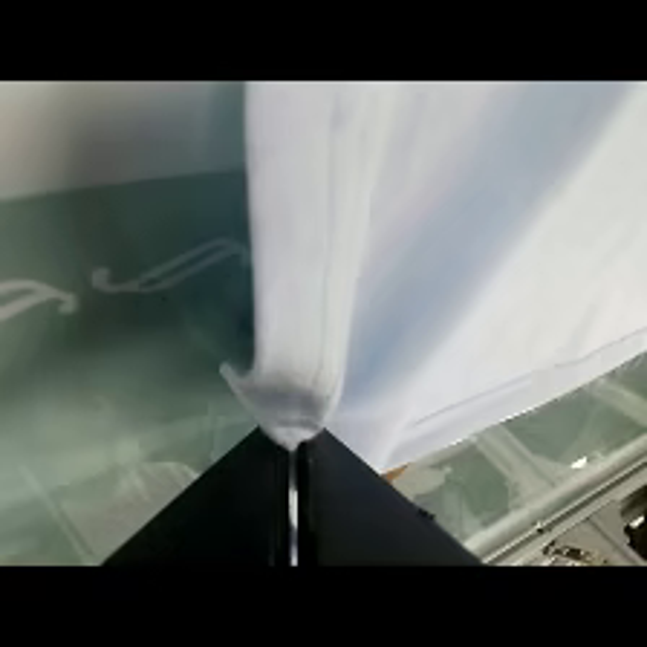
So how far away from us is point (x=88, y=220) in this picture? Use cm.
~11.1 cm.
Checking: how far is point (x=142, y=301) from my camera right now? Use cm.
~12.8 cm.
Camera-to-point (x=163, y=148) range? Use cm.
~10.9 cm.
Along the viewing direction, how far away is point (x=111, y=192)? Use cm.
~10.9 cm.
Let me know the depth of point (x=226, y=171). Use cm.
~11.9 cm.
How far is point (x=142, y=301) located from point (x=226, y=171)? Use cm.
~2.9 cm.
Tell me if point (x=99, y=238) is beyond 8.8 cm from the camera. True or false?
True.
